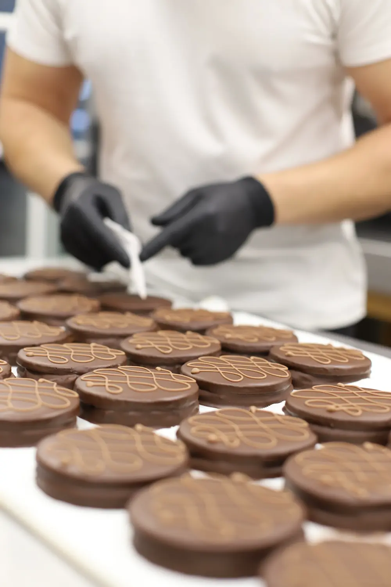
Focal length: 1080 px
(1) Compared to 0.7 feet, is the black latex glove at [212, 220] wider?
1. No 2. Yes
Solution: 1
